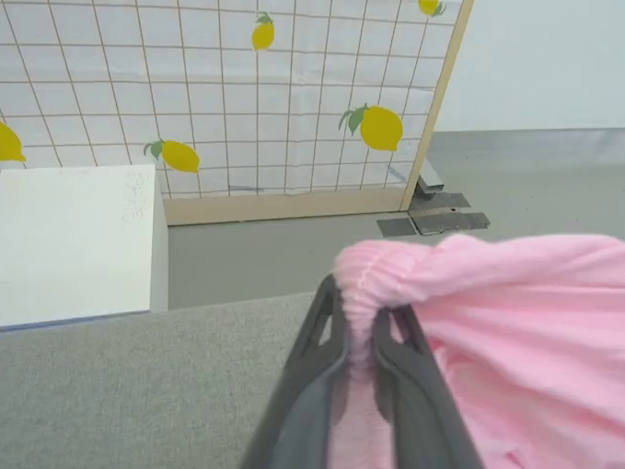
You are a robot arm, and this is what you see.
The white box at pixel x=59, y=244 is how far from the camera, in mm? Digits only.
616
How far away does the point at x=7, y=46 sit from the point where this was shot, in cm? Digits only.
58.0
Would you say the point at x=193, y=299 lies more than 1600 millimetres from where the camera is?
No.
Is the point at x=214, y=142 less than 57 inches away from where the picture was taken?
Yes.
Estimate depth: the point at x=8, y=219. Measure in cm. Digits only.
63.9
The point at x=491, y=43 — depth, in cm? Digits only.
89.3
